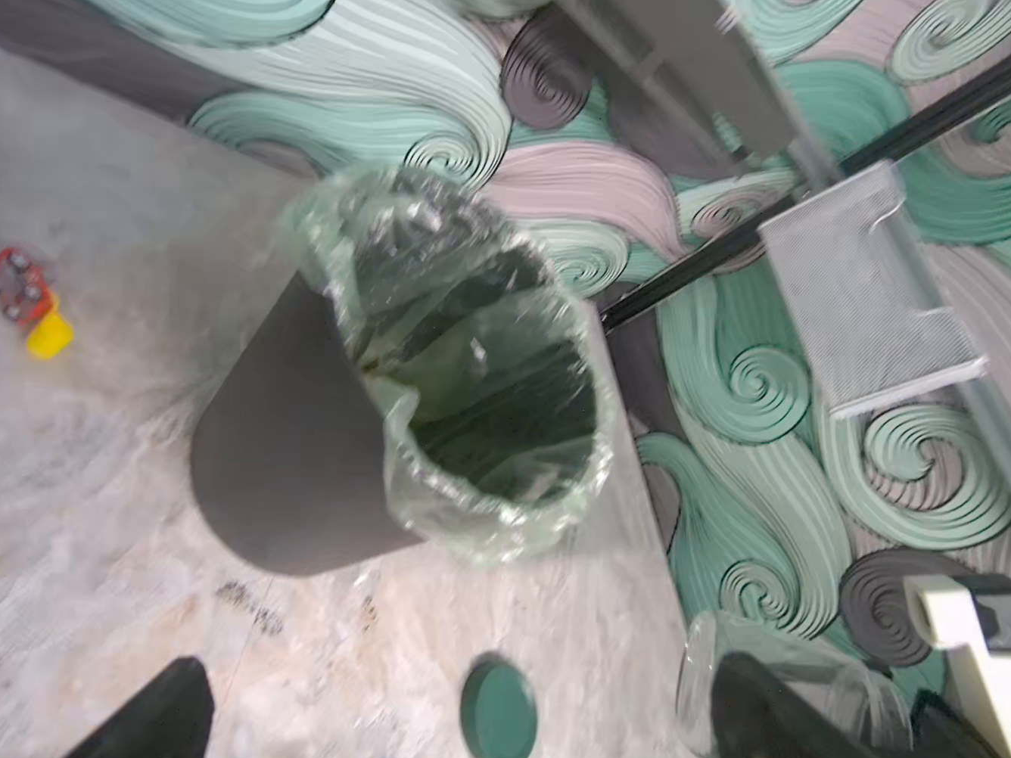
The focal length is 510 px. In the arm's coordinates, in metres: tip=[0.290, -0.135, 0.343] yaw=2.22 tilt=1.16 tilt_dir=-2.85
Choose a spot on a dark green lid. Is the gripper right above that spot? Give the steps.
Dark green lid: pixel (497, 703)
Where the gripper would land: (125, 713)
Gap right in the image ≈ 0.298 m
Gap up in the image ≈ 0.010 m
Image right, in the arm's axes = (cos(yaw), sin(yaw)) = (cos(2.22), sin(2.22)) = (-0.605, 0.797)
Image up, in the arm's axes = (-sin(yaw), cos(yaw)) = (-0.797, -0.605)
Move = gap right * image right + gap up * image up = 0.298 * (-0.605, 0.797) + 0.010 * (-0.797, -0.605) = (-0.188, 0.231) m
Goal = tip + move = (0.290, -0.135) + (-0.188, 0.231) = (0.102, 0.096) m
Distance to move = sqrt((-0.188)^2 + 0.231^2) = 0.298 m
Lined up (within 0.02 m)? 0.298 >= 0.02, so no
